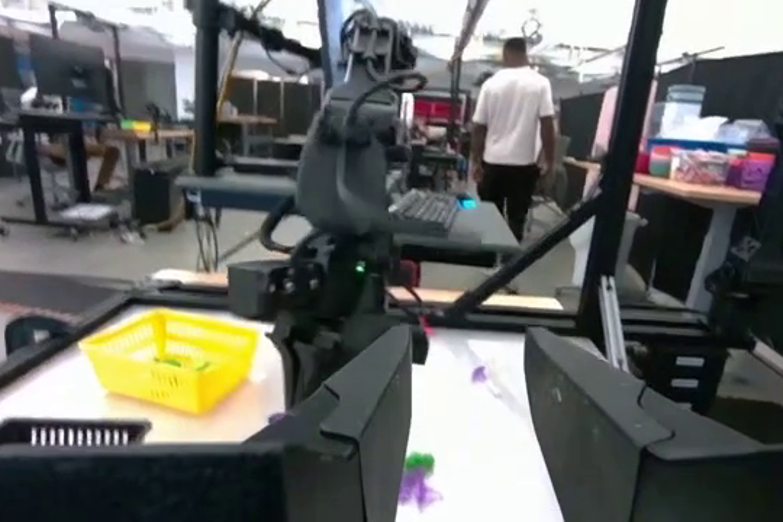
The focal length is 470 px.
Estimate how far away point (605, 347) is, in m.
0.710
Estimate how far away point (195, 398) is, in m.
0.470
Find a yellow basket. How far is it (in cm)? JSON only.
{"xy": [180, 371], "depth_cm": 46.0}
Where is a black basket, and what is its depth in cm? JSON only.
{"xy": [19, 432], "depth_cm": 36.6}
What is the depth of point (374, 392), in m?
0.072
